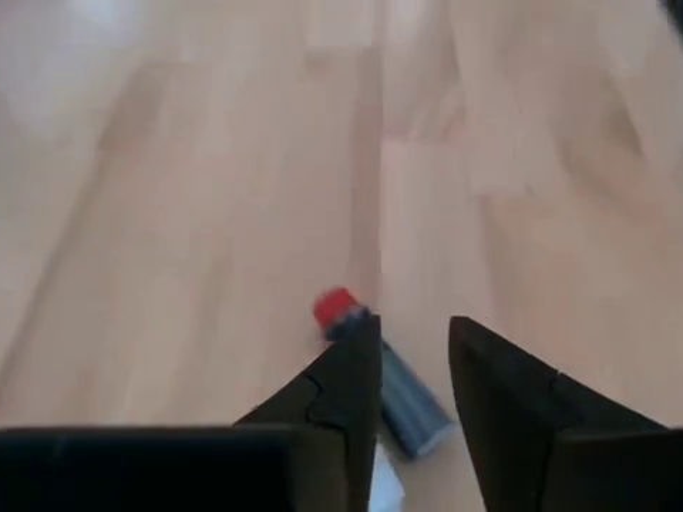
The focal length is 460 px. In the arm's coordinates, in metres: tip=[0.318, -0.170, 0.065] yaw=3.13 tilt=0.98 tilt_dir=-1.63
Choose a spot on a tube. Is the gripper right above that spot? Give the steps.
Tube: at (393, 391)
Spot straight below the gripper: (392, 414)
Gap right in the image: about 0.001 m
Gap up in the image: about 0.008 m
Image right, in the arm's axes = (cos(yaw), sin(yaw)) = (cos(3.13), sin(3.13)) = (-1.000, 0.012)
Image up, in the arm's axes = (-sin(yaw), cos(yaw)) = (-0.012, -1.000)
Move = gap right * image right + gap up * image up = 0.001 * (-1.000, 0.012) + 0.008 * (-0.012, -1.000) = (-0.001, -0.008) m
Goal = tip + move = (0.318, -0.170) + (-0.001, -0.008) = (0.317, -0.178) m
Distance to move = sqrt((-0.001)^2 + (-0.008)^2) = 0.008 m
Lined up (within 0.02 m)? 0.008 < 0.02, so yes
